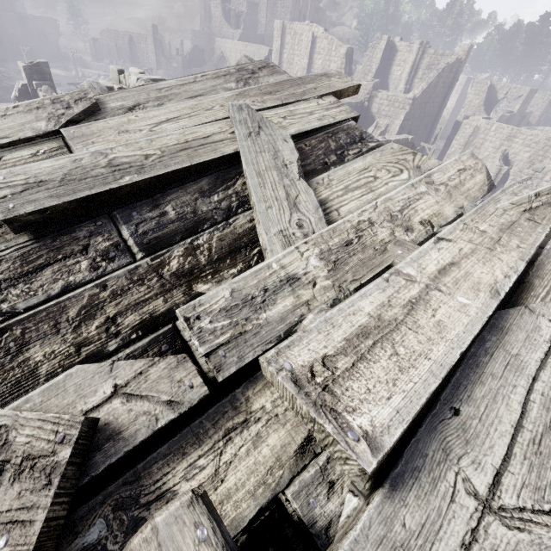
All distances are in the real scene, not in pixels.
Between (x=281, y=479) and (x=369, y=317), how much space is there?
0.99 m

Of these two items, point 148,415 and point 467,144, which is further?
point 467,144

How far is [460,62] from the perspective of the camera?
30.8m

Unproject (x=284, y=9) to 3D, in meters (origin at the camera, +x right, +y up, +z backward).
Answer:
(1.67, 49.11, -50.94)

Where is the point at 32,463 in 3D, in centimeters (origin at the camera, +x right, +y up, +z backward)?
(-106, -82, -120)

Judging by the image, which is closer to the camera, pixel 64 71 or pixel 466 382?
pixel 466 382

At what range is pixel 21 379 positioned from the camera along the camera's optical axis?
5.31ft

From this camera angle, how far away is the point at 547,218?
8.09 ft

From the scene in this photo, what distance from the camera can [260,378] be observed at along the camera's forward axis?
171 centimetres

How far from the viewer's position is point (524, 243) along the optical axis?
208 centimetres

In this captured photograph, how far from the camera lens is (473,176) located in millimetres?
3121

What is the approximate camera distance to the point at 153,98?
3242mm

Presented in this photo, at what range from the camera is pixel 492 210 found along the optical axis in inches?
99.0

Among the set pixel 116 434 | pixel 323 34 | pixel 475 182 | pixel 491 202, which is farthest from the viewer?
pixel 323 34

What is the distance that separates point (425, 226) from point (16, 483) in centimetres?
312

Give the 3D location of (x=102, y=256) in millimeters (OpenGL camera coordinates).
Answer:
(-1316, 140, -2090)

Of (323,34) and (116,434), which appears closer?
(116,434)

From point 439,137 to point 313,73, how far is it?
68.6 meters

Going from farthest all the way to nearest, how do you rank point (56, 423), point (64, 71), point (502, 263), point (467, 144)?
1. point (64, 71)
2. point (467, 144)
3. point (502, 263)
4. point (56, 423)

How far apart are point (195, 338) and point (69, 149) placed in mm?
2391

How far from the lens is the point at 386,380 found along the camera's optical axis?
1124 millimetres

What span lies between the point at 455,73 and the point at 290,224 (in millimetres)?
42166

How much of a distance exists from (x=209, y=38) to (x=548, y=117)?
68655mm
